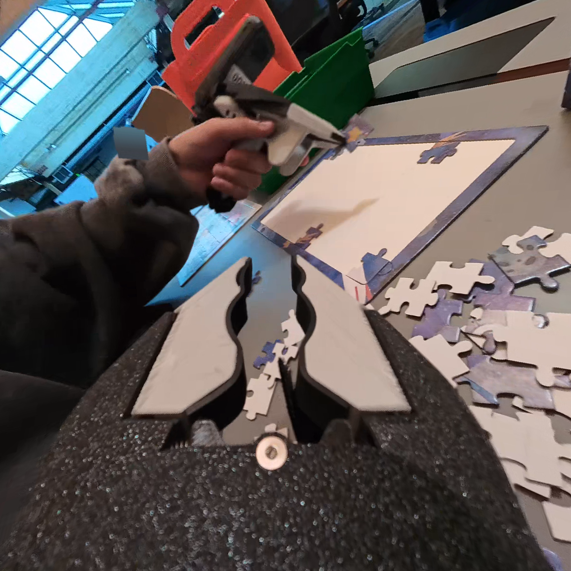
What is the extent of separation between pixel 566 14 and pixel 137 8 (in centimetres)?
744.7

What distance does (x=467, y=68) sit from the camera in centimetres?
36.2

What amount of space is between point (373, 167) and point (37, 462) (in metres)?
0.489

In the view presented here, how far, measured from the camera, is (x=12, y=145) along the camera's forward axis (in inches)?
184.07

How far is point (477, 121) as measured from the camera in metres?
0.286

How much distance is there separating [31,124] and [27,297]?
695.8 cm

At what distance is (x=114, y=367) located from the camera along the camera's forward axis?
0.072m

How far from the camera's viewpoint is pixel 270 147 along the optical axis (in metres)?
0.286

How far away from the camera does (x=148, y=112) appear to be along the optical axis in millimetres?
1014

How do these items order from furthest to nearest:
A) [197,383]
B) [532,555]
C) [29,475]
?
1. [29,475]
2. [197,383]
3. [532,555]

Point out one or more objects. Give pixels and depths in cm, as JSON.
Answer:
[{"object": "blue-bordered white puzzle tray", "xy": [386, 189], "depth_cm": 30.4}]

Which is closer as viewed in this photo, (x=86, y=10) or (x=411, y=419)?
(x=411, y=419)

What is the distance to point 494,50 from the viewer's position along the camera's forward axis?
351mm

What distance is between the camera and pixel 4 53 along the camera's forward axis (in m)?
3.872

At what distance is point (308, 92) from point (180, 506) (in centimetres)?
53.3

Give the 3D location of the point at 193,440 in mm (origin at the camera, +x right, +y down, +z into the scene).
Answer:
(-20, 34, 57)

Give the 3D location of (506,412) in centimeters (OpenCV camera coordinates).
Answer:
(11.1, 6.4, 13.7)

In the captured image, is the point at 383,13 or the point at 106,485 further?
the point at 383,13
